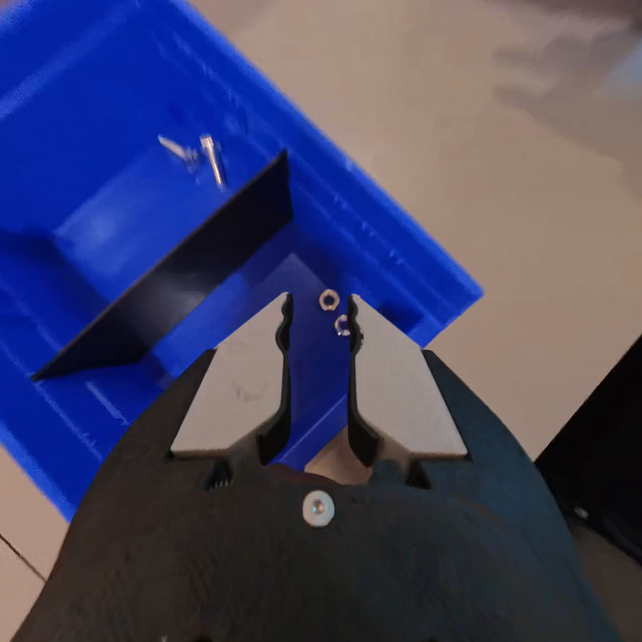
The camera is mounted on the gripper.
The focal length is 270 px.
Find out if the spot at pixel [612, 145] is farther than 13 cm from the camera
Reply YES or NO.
YES
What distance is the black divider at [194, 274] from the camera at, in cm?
19.0 cm
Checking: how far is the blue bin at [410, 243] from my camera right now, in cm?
14.1 cm
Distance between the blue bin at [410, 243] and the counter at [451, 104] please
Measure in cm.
20.1 cm
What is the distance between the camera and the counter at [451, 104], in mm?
245 mm
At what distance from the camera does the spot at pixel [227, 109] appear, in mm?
184 mm
